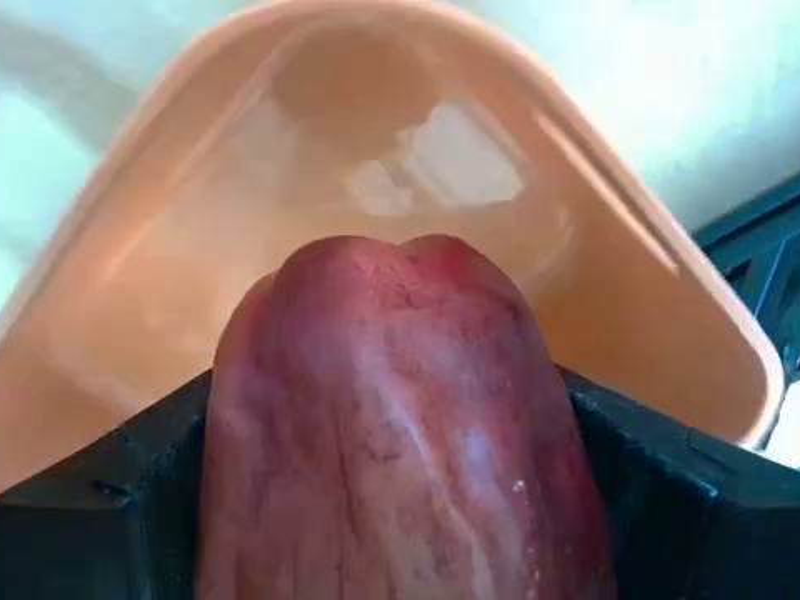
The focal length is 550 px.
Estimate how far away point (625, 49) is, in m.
0.14
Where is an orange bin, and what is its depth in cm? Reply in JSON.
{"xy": [349, 117], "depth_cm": 15.2}
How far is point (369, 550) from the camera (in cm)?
6.1
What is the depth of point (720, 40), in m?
0.14
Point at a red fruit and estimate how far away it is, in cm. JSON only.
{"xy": [402, 489], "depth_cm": 6.3}
